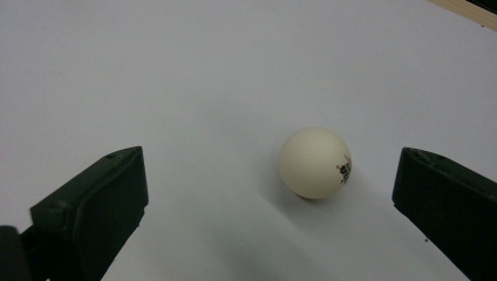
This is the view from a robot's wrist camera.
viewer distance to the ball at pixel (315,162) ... 12.6 centimeters
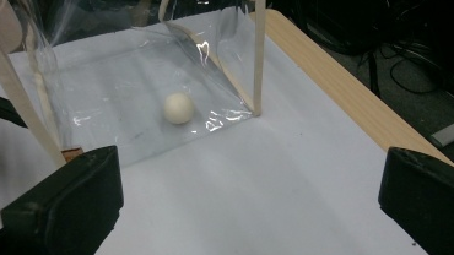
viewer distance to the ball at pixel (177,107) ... 34.2 centimeters
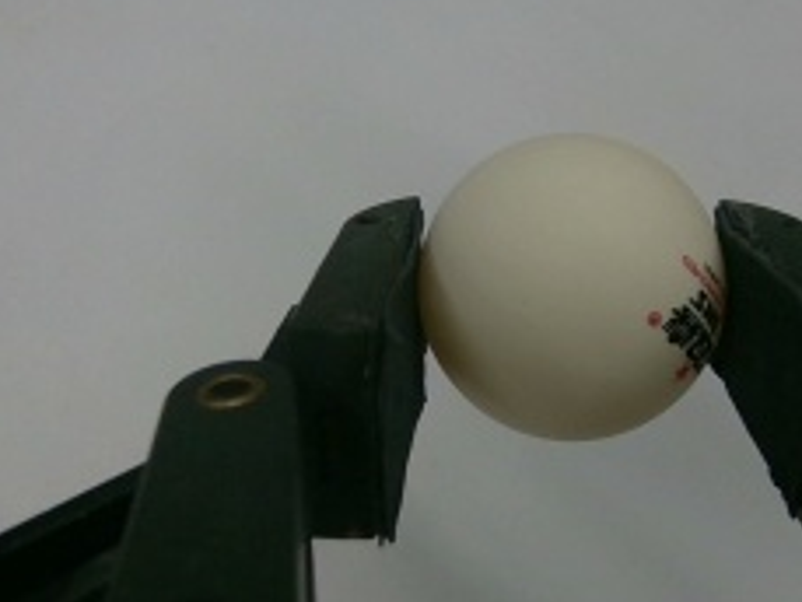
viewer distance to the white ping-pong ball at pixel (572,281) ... 8.0 centimeters
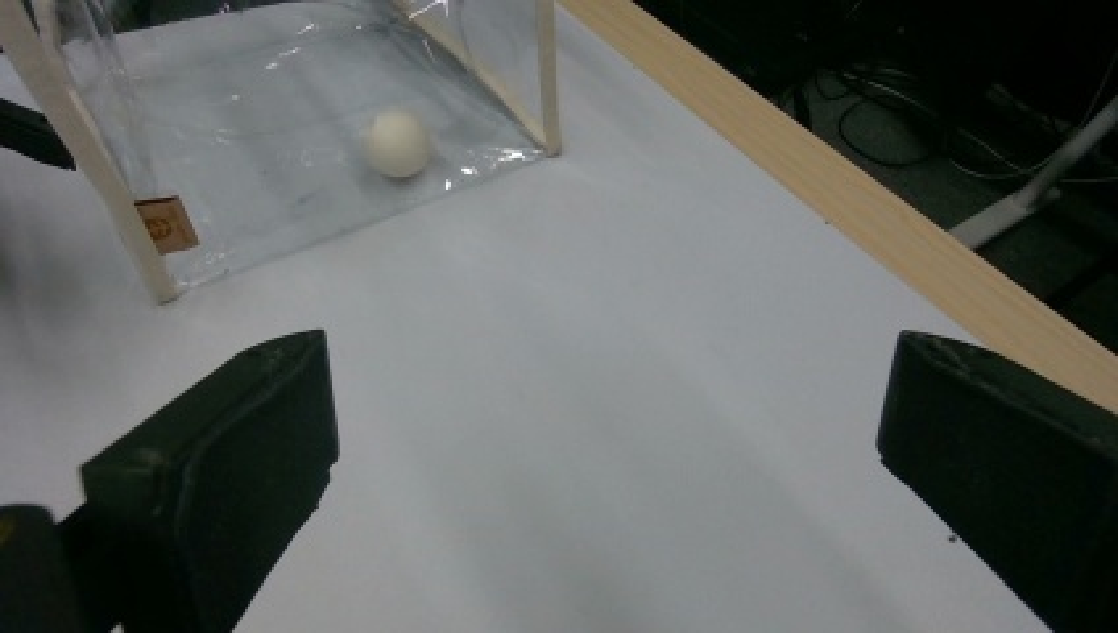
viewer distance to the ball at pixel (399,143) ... 33.8 centimeters
